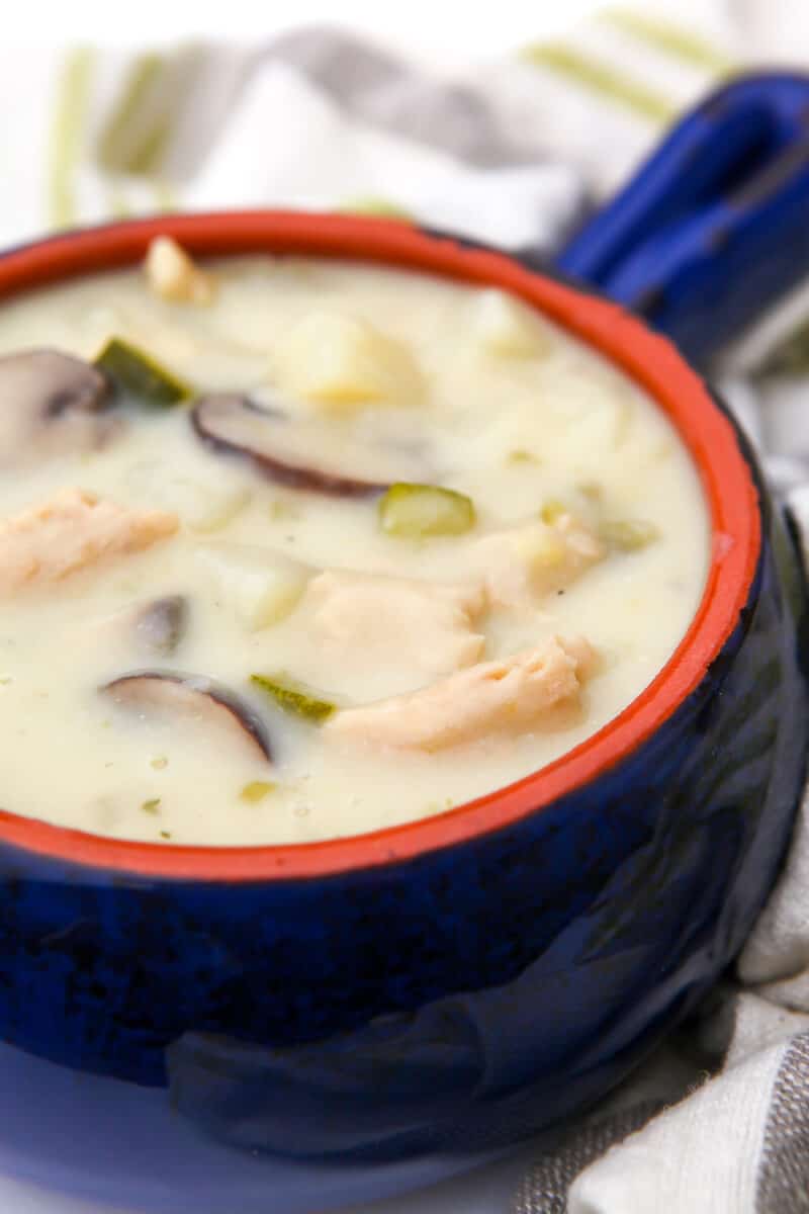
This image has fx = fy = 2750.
### What width must the gripper clear to close on the diced potato at (x=347, y=364) (mm)? Roughly is fine.
14 millimetres.

### Find the depth of the diced potato at (x=347, y=364). [mm] Roughly is fine.
407 millimetres.

### Which of these two is further from the camera: the diced green chile at (x=142, y=375), the chicken chunk at (x=474, y=700)?
The diced green chile.

### The diced green chile at (x=142, y=375): how long (mm)? Roughly is fine.
15 millimetres.

### how long is the diced potato at (x=347, y=364)
[mm] Roughly is fine.
22 millimetres.

